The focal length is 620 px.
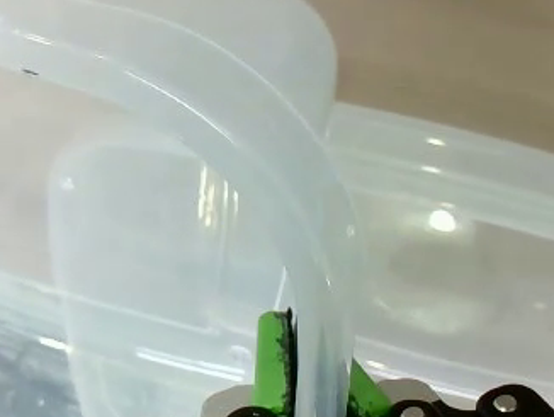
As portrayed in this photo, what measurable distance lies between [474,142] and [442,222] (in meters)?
0.046

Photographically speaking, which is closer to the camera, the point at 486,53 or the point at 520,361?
the point at 486,53

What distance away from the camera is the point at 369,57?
0.857 feet

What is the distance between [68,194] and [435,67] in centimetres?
19.7

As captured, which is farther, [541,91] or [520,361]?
[520,361]

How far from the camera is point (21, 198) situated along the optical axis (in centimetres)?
32.8

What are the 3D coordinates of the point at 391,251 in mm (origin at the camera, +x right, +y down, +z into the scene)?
(59, 22, 312)

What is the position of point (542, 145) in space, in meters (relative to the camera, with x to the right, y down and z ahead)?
(0.119, -0.028, 0.259)

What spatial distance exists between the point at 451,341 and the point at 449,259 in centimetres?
5.8

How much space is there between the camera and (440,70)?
0.255 metres

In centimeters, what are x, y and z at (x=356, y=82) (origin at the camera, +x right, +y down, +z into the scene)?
(3.5, -5.6, 26.9)

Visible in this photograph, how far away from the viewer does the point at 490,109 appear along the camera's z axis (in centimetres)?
25.8

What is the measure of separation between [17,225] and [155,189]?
0.101 m

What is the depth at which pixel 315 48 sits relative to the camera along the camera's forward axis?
26.2 cm

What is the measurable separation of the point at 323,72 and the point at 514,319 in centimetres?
16.8

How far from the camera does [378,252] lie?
31.5cm

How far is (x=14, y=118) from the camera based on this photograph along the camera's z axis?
301 mm

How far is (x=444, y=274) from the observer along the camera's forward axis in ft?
1.023

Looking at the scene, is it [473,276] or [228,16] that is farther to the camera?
[473,276]

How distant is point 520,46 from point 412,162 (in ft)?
0.230

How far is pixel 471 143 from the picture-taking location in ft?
0.878
